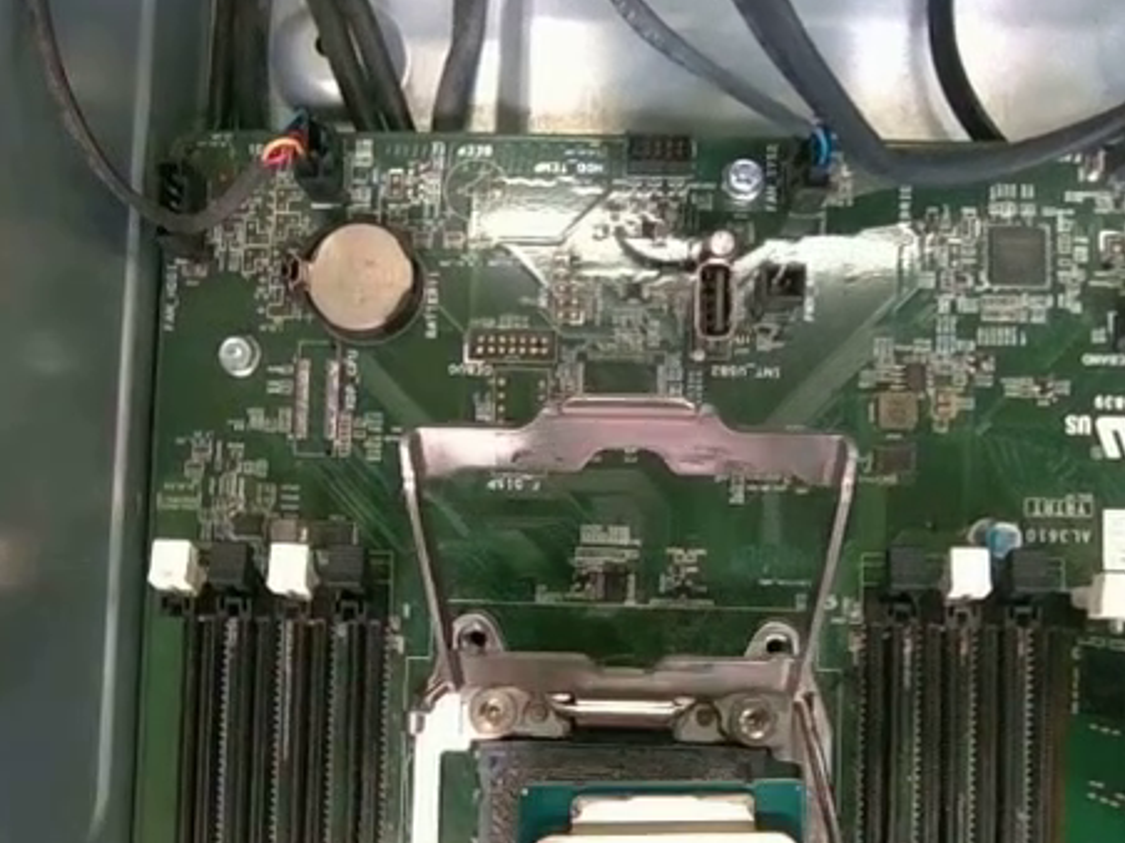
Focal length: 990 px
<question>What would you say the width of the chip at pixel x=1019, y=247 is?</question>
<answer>~0.5 inches.</answer>
